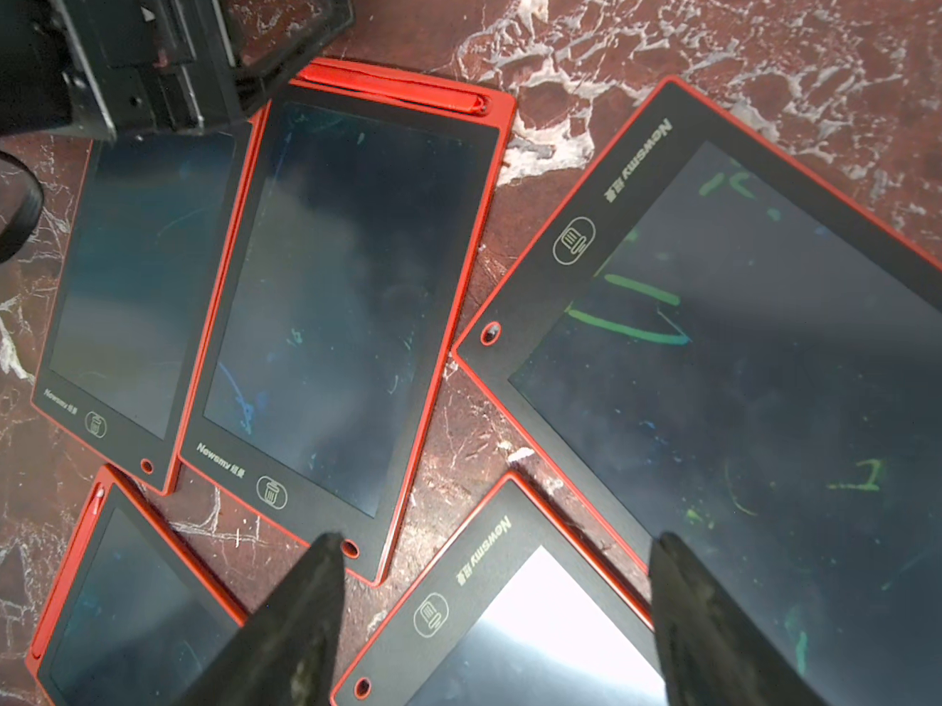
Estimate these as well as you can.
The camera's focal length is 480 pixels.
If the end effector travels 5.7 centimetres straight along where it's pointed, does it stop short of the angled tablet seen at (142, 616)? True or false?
True
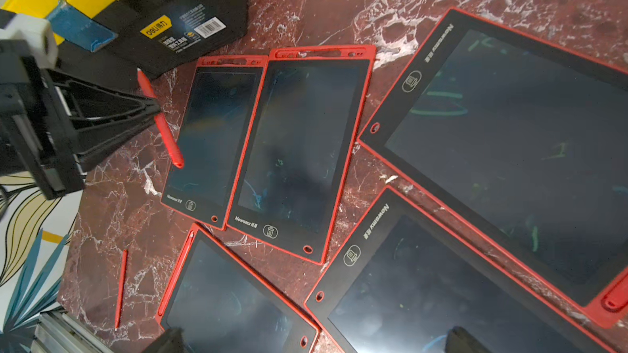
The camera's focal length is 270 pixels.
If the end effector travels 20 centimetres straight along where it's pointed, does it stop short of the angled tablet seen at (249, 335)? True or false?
False
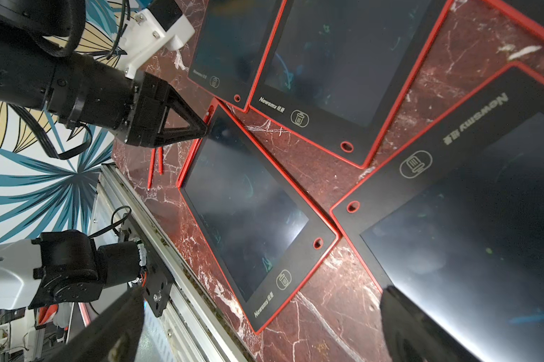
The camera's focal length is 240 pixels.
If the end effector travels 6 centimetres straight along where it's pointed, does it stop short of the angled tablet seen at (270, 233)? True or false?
True
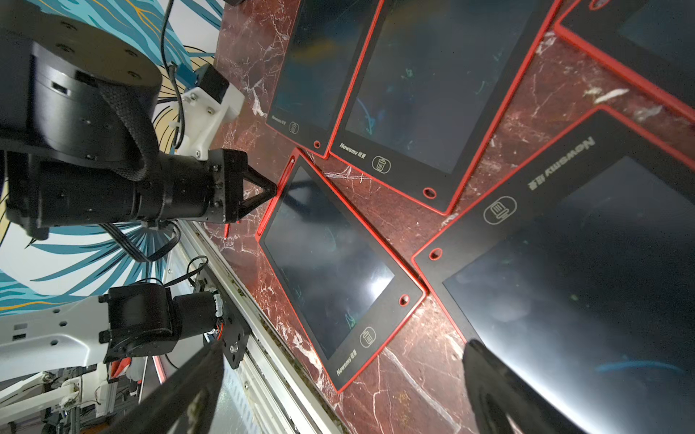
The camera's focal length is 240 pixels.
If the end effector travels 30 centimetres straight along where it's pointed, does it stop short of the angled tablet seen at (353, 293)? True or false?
False
